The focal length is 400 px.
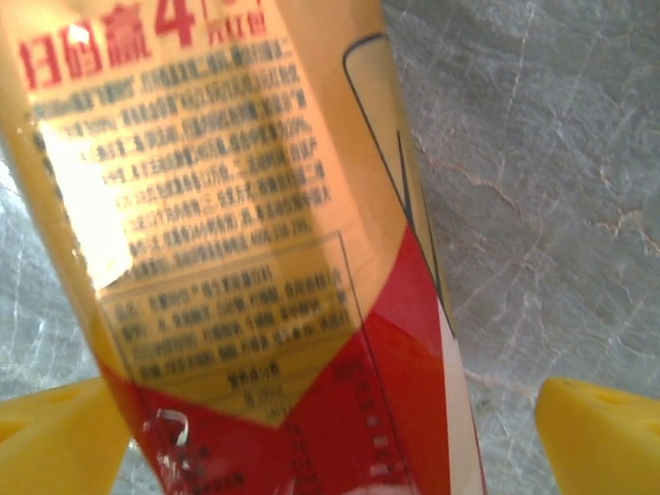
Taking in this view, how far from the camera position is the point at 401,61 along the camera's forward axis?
4.10 inches

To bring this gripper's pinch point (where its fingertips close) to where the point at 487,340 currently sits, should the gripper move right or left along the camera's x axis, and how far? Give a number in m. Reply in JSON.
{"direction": "right", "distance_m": 0.050}

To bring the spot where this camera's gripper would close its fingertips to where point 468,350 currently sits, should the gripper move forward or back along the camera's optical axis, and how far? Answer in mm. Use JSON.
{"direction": "forward", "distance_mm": 39}

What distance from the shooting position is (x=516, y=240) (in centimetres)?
12.2

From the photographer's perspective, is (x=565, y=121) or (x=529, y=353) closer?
(x=565, y=121)

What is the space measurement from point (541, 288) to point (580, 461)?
6.0 centimetres

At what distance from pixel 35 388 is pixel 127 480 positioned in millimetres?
45

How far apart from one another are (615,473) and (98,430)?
9.7cm

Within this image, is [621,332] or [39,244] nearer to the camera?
[39,244]

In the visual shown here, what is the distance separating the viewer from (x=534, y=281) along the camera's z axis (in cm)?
12.7

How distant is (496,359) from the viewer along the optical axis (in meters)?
0.134

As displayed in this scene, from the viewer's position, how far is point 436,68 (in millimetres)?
105

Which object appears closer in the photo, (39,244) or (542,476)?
(39,244)

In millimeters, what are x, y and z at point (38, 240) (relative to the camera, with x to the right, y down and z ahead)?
(-83, -1, 112)

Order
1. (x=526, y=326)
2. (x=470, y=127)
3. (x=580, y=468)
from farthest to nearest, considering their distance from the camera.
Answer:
(x=526, y=326)
(x=470, y=127)
(x=580, y=468)

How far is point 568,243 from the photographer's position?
123 millimetres

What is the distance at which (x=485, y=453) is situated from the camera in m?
0.146

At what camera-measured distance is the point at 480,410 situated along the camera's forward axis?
14.0 centimetres

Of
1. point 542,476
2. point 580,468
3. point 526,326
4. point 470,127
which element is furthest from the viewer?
point 542,476

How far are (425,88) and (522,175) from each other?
38mm

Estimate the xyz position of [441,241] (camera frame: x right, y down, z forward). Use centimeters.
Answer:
(3.2, -0.1, 12.0)

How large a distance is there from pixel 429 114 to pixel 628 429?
8.2 centimetres

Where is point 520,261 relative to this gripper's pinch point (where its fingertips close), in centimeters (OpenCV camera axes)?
(5.7, -3.0, 3.1)

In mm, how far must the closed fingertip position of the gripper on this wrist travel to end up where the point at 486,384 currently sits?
69

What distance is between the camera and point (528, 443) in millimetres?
147

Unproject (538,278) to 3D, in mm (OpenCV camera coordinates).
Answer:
(65, 11, 127)
